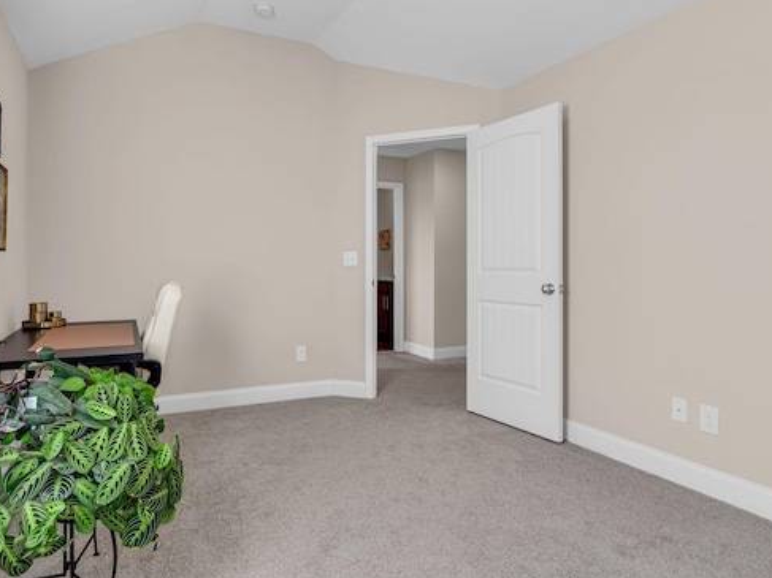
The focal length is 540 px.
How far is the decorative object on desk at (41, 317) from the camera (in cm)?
294.1
